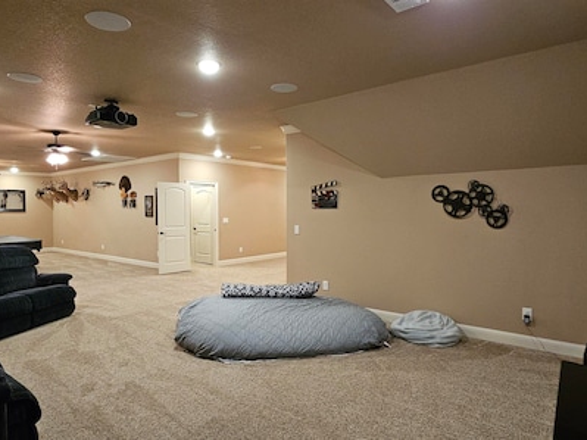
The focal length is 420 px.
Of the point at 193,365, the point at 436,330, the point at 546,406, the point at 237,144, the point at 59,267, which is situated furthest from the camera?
the point at 59,267

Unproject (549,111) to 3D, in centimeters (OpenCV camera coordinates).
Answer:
(210, -90, 358)

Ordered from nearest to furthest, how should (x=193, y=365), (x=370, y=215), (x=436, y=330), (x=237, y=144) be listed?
(x=193, y=365), (x=436, y=330), (x=370, y=215), (x=237, y=144)

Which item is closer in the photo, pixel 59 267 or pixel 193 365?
pixel 193 365

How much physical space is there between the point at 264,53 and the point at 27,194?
38.6ft

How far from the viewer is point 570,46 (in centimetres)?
309

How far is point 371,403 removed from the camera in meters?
2.96

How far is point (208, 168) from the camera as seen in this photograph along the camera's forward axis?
9.05 metres

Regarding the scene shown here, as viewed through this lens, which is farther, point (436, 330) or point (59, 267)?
point (59, 267)

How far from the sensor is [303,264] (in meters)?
5.92

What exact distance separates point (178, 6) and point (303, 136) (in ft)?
11.6

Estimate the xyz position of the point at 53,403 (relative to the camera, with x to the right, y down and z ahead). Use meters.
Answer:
(-1.70, 1.30, 2.83)

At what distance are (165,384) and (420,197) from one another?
3384 mm

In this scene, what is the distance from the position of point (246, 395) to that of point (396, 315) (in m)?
2.58

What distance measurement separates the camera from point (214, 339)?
3801 millimetres

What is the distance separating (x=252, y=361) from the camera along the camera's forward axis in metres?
3.70

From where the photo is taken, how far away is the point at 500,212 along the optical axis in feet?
14.5

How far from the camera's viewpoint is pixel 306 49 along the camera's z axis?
304cm

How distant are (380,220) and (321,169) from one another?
107 cm

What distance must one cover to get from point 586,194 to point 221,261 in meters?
6.93

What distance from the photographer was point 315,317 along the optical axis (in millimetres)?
4147

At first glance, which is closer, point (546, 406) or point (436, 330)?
point (546, 406)

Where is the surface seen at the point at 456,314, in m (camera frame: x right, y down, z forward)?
(1.78, 1.03, 4.69)
